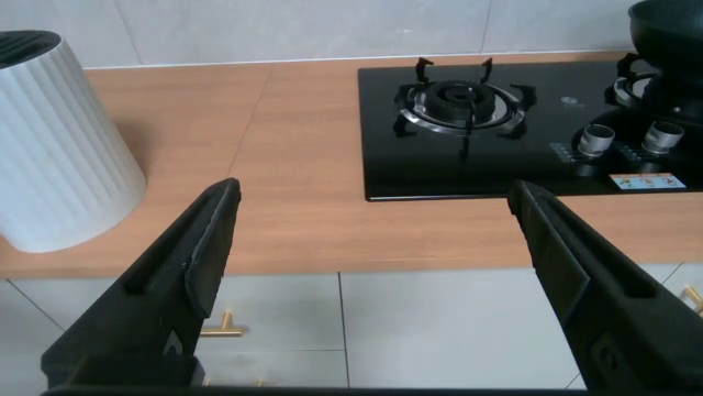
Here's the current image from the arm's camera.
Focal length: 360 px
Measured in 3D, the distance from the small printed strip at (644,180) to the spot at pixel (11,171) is 731 millimeters.
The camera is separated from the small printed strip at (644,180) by 479 millimeters.
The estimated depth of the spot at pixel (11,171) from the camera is 343 millimeters.
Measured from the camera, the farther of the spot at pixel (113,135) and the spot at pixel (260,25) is the spot at pixel (260,25).
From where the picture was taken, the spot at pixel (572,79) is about 673 millimeters away.
